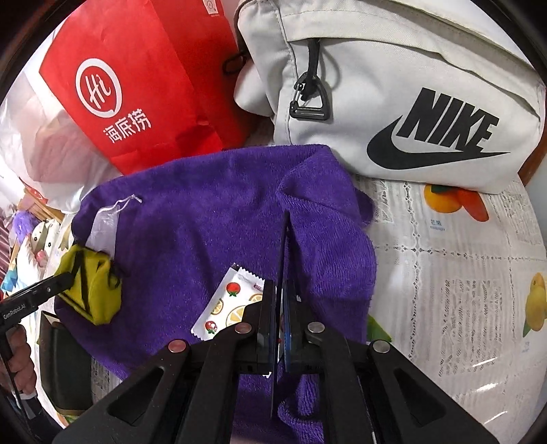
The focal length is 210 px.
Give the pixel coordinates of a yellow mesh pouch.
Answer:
(96, 290)

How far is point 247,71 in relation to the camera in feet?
0.510

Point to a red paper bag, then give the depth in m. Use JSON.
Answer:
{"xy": [137, 85], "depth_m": 0.126}

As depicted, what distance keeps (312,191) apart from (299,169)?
0.078 feet

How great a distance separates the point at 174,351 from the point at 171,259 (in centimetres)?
13.2

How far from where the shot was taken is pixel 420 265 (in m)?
0.136

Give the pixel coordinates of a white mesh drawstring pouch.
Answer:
(106, 229)

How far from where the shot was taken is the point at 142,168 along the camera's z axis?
238 millimetres

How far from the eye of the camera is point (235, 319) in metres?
0.136

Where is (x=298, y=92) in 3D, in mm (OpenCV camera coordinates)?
(15, -106, 133)

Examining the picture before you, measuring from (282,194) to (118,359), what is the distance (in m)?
0.223

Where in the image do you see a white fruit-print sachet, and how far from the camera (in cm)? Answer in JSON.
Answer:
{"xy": [232, 304], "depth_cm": 14.2}

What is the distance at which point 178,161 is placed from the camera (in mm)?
191

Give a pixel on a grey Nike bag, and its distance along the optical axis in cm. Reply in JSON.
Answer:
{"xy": [410, 102], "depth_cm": 10.1}

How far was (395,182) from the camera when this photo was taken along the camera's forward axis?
0.175 meters

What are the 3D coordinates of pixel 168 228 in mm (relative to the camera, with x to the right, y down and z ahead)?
(-112, -4, 194)

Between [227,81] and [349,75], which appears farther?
[227,81]

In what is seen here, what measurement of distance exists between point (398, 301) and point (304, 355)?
99 mm

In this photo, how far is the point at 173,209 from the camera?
20.3cm

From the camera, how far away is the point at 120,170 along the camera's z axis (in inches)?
10.19

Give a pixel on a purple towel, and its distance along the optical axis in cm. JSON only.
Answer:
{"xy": [205, 212], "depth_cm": 19.0}

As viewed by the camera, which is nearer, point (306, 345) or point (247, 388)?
point (306, 345)

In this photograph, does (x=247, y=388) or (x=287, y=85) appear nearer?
(x=247, y=388)
